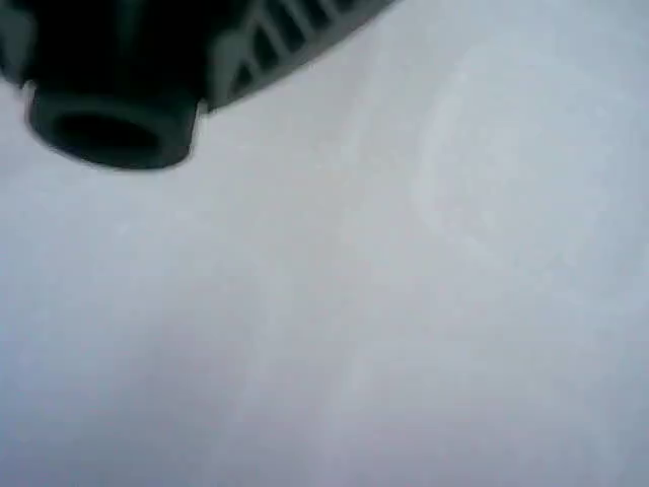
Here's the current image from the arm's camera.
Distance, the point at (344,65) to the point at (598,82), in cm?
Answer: 9.6
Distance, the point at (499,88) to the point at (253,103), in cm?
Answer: 9.6
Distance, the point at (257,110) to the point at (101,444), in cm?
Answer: 19.4
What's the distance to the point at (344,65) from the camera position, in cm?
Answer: 17.9
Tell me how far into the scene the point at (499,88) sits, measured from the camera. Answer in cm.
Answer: 17.8
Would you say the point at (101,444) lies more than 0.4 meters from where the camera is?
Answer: no
